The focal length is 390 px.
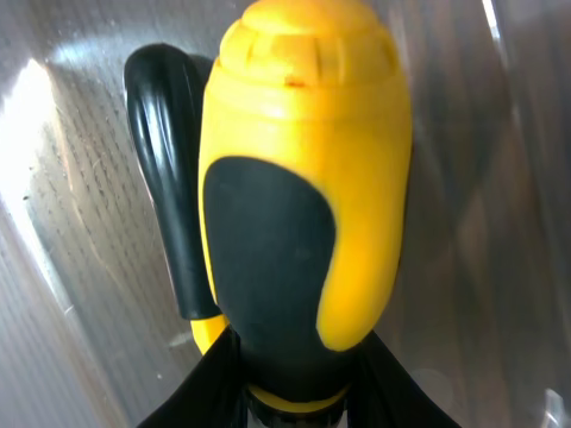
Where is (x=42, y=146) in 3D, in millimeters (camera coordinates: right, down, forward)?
(-79, -22, 125)

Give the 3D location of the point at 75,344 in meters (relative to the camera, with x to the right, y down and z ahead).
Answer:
(-0.075, 0.046, 0.138)

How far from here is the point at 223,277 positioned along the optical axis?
0.244ft

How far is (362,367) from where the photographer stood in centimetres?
7.0

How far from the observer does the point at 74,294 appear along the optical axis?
13.5 centimetres

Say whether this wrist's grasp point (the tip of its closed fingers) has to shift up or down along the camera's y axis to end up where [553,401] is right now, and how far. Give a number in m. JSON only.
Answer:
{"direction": "down", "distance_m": 0.036}

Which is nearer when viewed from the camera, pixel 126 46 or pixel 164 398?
pixel 126 46

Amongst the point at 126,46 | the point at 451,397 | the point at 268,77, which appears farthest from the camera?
the point at 451,397

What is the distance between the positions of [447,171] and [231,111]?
0.09 metres

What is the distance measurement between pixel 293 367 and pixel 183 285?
1.83 inches

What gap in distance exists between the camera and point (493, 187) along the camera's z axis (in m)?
0.13

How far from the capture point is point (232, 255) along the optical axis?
70 millimetres

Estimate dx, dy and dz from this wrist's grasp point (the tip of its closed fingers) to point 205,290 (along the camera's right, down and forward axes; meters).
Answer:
(-0.024, -0.013, 0.012)

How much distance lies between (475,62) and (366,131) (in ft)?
0.27

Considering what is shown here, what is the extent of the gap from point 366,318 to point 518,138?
0.09 meters

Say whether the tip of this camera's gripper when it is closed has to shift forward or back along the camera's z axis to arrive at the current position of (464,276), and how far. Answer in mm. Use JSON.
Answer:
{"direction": "forward", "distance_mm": 37}

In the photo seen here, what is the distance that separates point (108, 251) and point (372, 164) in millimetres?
104

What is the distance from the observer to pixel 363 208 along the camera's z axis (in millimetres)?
64

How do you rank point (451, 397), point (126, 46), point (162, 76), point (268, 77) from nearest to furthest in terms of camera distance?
point (268, 77) < point (162, 76) < point (126, 46) < point (451, 397)

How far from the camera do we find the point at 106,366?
0.14 m

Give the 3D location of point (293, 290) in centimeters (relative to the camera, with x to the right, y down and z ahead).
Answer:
(0.1, 1.3, 6.7)

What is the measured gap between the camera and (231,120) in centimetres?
6.3

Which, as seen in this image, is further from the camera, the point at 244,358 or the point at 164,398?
the point at 164,398

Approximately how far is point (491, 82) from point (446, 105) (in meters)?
0.02

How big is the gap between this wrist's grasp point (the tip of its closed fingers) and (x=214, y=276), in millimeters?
32

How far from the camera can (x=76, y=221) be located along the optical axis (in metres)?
0.13

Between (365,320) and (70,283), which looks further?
(70,283)
